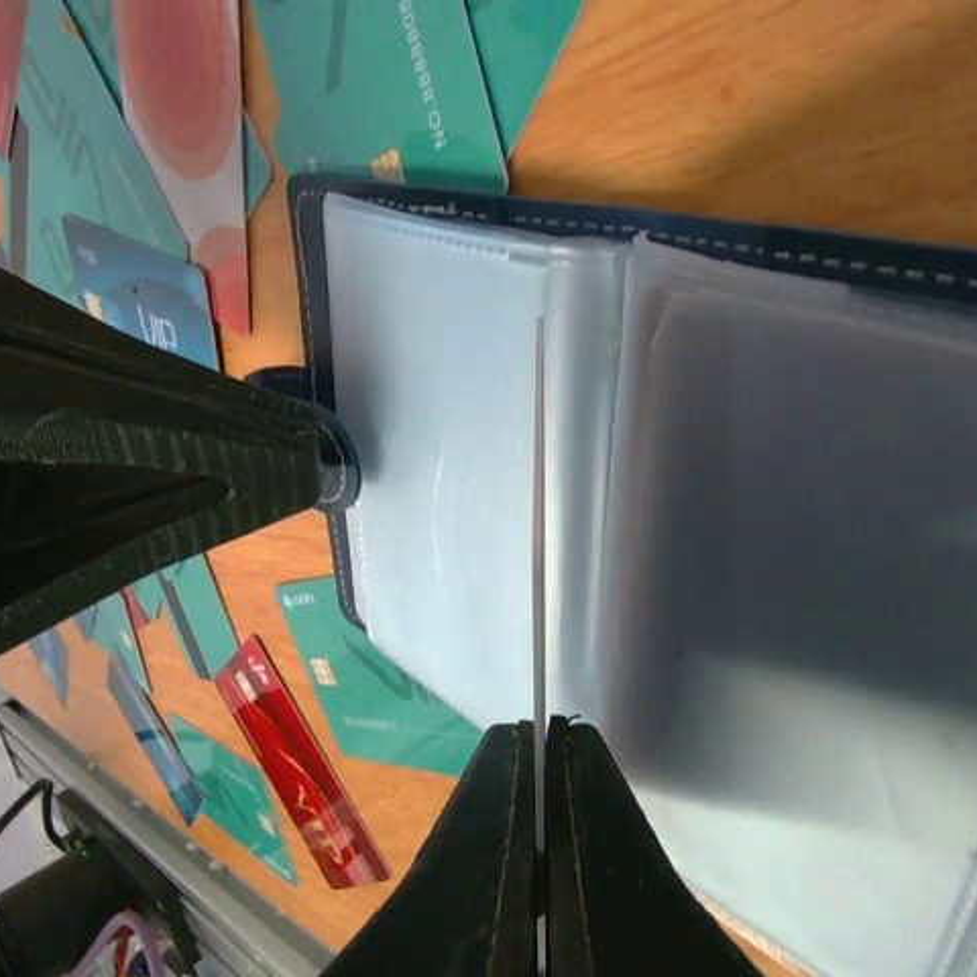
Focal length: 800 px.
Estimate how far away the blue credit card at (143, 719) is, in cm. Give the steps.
Real size ≈ 8.4 cm
Edges: (110, 663), (199, 814)
Size in the image = √((199 - 110)² + (814 - 663)²) = 175 px
Distance from the camera = focal length × real size / size in the image = 800 × 8.4 / 175 = 38.4 cm
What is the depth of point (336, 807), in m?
0.250
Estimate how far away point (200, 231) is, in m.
0.190
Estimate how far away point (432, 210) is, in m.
0.129
